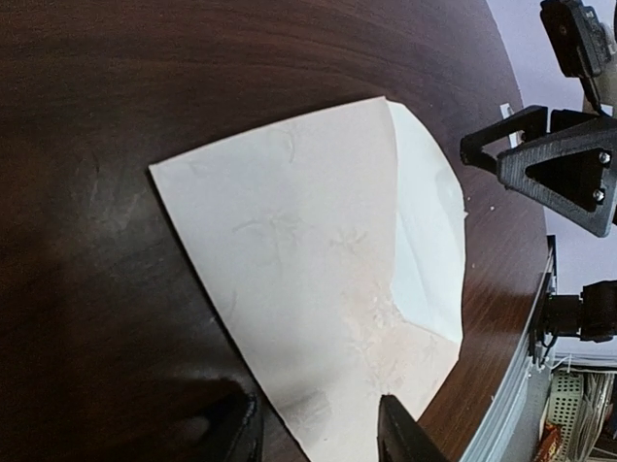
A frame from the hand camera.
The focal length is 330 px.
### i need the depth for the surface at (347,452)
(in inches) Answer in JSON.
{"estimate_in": 5}

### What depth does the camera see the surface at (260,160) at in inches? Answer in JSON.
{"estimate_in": 4}

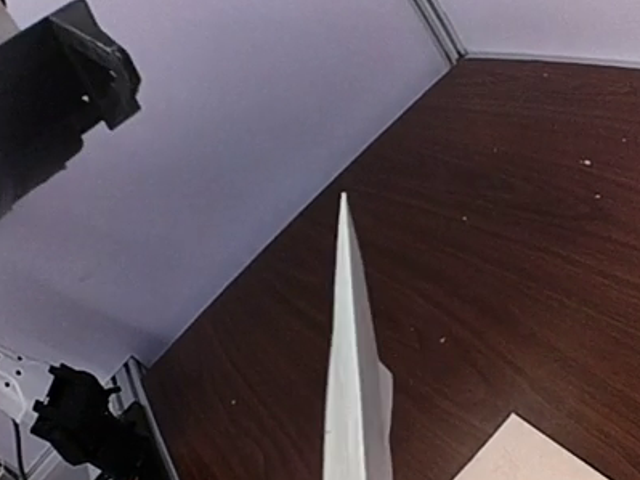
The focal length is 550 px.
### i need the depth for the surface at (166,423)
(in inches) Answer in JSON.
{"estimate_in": 24}

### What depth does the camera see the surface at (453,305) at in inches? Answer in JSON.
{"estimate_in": 19}

